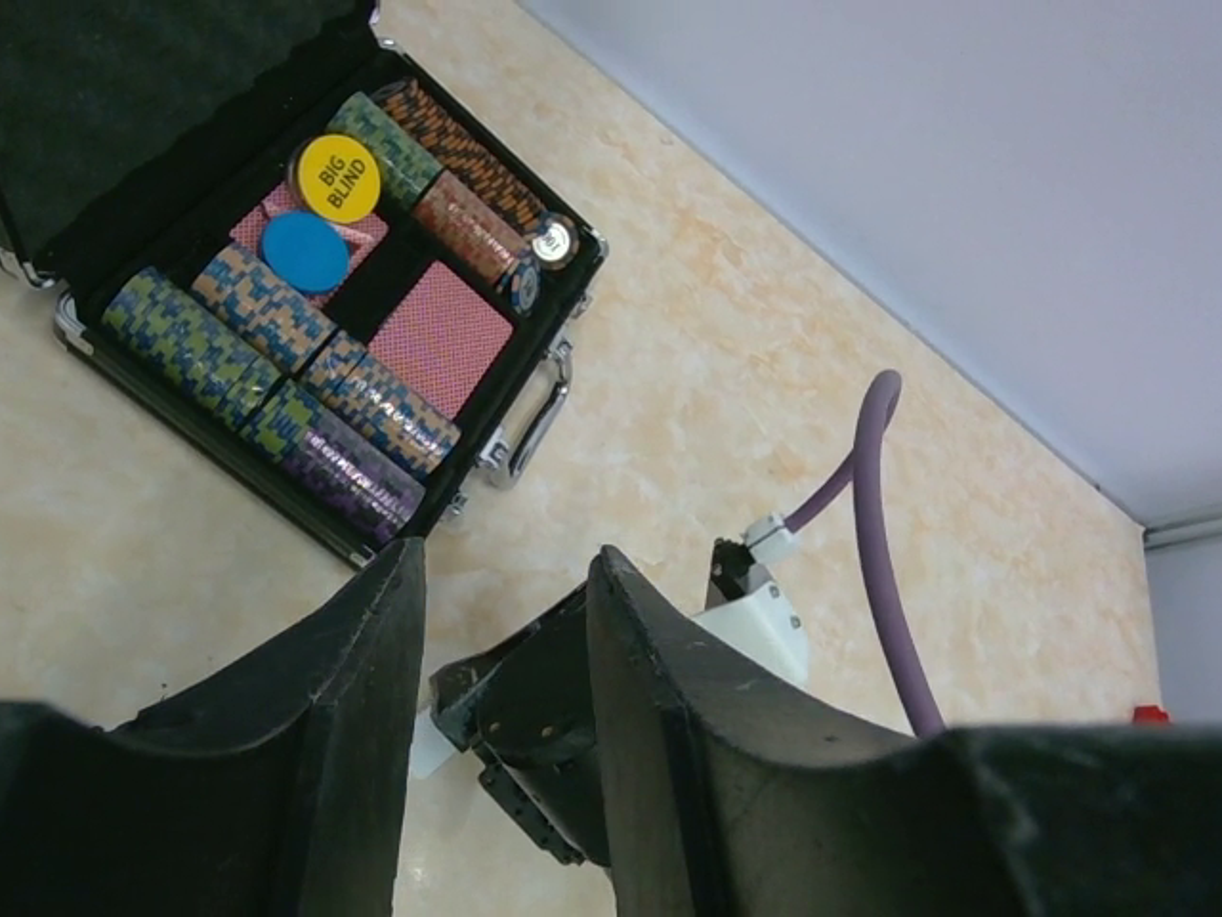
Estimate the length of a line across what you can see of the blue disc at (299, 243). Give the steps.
Real size: about 4.9 cm
Endpoints: (277, 218), (335, 286)
Size in pixels = sqrt((335 - 277)^2 + (286 - 218)^2) = 89 px
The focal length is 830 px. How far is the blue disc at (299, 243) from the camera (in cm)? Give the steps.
Distance = focal length * real size / size in pixels = 830 * 4.9 / 89 = 45.7 cm
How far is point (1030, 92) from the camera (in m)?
0.636
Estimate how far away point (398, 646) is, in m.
0.107
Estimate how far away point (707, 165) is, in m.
0.738
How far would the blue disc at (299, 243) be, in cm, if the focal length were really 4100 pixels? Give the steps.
Distance = focal length * real size / size in pixels = 4100 * 4.9 / 89 = 225.7 cm
